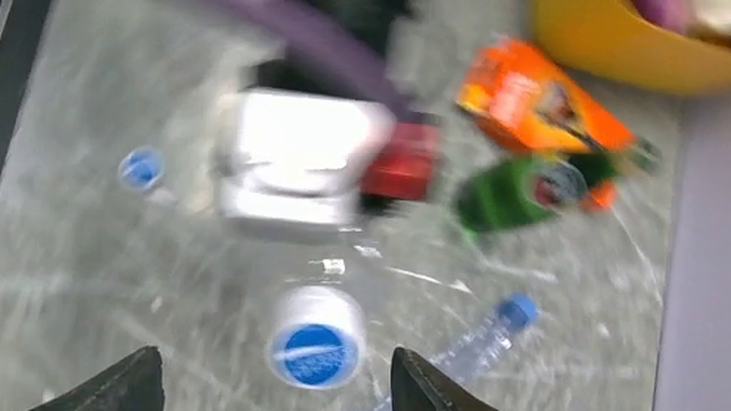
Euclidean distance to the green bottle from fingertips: 40.5 centimeters
